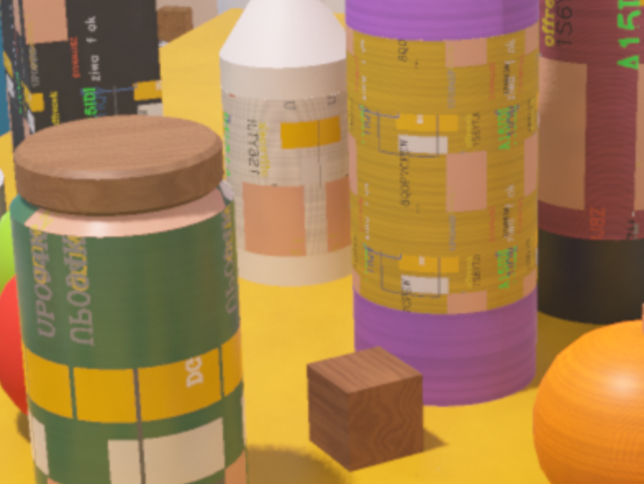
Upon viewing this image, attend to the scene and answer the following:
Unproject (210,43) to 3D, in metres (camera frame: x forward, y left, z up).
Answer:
(1.347, 0.082, 0.146)

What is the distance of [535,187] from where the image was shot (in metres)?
0.730

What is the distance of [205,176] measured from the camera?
1.929 feet

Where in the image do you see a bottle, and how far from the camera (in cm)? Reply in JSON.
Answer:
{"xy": [287, 127], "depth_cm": 84.2}

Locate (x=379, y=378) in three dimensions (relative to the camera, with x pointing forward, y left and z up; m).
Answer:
(0.683, -0.021, -0.051)

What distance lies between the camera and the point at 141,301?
22.91 inches

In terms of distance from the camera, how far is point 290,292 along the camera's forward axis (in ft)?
2.821

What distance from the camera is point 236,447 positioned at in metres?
0.624

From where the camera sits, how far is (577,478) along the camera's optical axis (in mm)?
608

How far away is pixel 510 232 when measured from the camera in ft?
2.359

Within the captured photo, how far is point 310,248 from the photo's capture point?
0.862m

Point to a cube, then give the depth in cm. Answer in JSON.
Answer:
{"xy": [366, 407], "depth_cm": 67.7}
